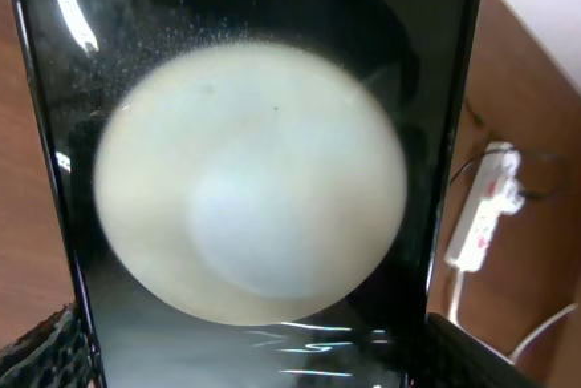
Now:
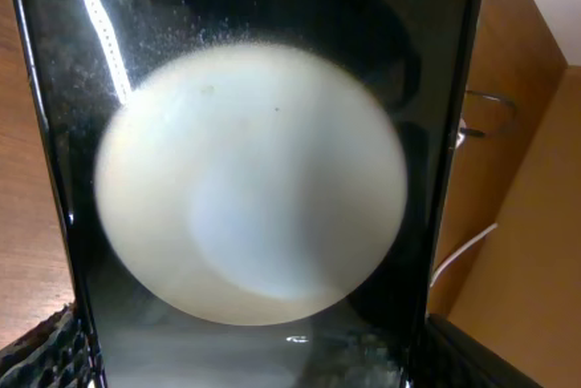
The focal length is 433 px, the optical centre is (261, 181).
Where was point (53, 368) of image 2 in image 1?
on the gripper
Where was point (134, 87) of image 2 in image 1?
moved
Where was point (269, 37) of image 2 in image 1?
moved
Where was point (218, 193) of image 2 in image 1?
moved
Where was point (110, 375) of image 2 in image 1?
moved
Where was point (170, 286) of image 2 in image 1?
moved
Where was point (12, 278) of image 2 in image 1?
hidden
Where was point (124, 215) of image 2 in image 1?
moved
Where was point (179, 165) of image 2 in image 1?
moved
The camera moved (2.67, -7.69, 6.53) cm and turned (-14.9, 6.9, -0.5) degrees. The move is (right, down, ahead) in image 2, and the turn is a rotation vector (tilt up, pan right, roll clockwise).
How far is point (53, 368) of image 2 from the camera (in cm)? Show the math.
Match in image 1: it moves with the camera, so can't triangulate
Depth by eye ≈ 7.5 cm
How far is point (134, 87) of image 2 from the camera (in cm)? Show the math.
Match in image 1: it moved, so can't triangulate
Depth by eye ≈ 7.4 cm
